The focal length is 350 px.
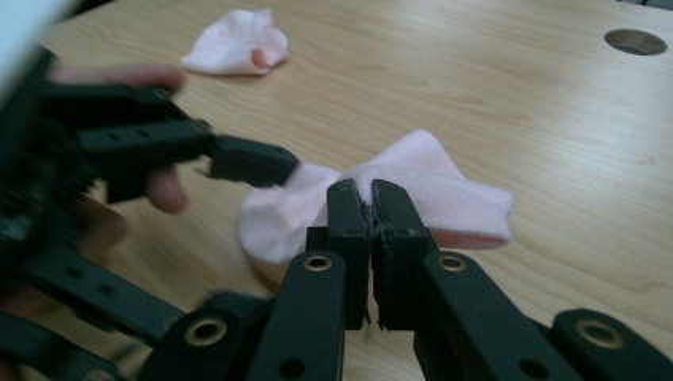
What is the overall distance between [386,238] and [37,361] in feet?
0.307

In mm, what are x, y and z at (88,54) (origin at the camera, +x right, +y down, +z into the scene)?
(-261, -144, 361)

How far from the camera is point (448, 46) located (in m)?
0.329

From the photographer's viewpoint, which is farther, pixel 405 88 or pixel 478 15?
pixel 478 15

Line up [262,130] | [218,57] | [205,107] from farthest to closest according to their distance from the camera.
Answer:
[218,57] → [205,107] → [262,130]

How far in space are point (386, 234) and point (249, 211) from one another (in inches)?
3.99

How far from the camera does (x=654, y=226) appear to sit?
197 millimetres

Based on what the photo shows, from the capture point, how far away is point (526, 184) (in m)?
0.221

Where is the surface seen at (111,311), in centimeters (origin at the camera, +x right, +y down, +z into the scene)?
(-6.0, 3.2, 9.1)

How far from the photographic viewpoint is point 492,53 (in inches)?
12.53

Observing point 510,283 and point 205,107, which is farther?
point 205,107

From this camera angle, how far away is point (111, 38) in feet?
1.251

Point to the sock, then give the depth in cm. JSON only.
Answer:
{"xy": [429, 191], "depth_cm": 12.6}

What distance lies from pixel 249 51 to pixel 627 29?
14.14 inches

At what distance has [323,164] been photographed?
9.57 inches

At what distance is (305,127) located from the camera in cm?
26.8

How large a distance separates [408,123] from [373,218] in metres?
0.188

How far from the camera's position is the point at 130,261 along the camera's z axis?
0.664ft
